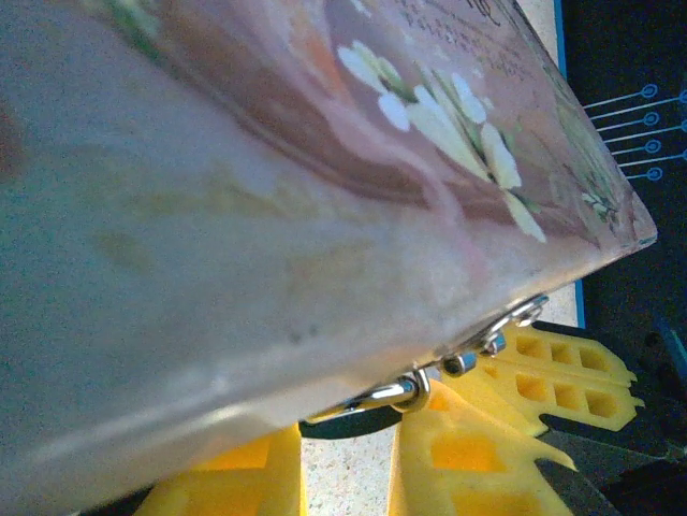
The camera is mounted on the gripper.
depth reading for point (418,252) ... 0.06 m
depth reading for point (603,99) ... 0.59 m
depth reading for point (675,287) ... 0.55 m
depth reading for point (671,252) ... 0.55 m
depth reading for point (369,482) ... 0.25 m
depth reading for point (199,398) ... 0.04 m
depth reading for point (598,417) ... 0.14 m
